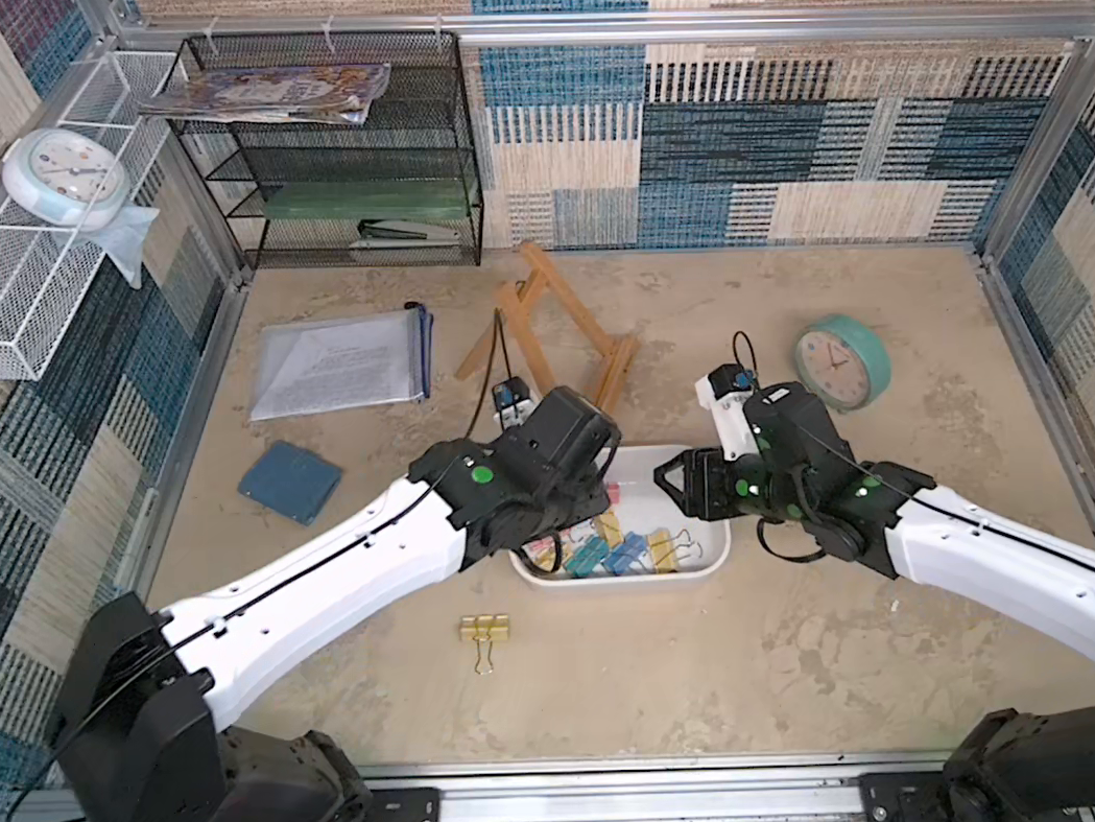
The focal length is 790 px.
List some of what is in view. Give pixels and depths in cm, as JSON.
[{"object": "magazine on shelf top", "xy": [258, 93], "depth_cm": 89.1}, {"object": "green folder on shelf", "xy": [408, 201], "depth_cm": 98.5}, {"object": "blue square cloth pad", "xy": [296, 483], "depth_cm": 98.0}, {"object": "clear zip document pouch", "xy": [383, 357], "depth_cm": 108.9}, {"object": "black wire mesh shelf", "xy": [381, 189], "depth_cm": 115.1}]
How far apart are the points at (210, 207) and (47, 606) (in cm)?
48.6
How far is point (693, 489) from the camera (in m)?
0.76
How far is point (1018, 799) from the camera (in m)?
0.62
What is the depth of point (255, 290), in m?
1.21
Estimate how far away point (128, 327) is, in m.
0.99
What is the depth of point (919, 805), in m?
0.75
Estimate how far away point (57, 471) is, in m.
0.85
